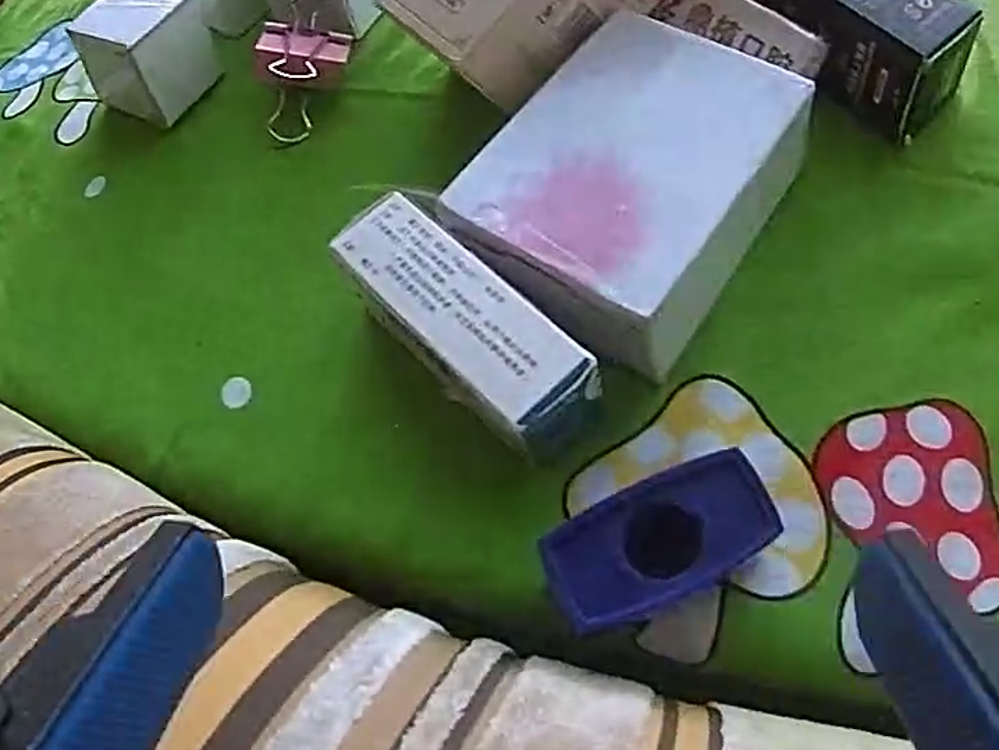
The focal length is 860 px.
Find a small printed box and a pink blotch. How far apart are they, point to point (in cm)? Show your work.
Small printed box: pixel (459, 324), depth ≈ 20.0 cm
Pink blotch: pixel (626, 185), depth ≈ 21.3 cm
Offset across the image ≈ 5.3 cm
Depth offset = 21.3 − 20.0 = 1.3 cm
Straight-line distance = √(offset across the image² + depth offset²) = √(5.3² + 1.3²) = 5.5 cm
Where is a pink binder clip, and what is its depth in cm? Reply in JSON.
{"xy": [299, 53], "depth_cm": 27.4}
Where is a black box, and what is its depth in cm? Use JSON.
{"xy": [849, 18], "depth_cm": 23.5}
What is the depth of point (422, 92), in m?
0.289
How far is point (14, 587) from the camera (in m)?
0.152
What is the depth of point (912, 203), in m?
0.242
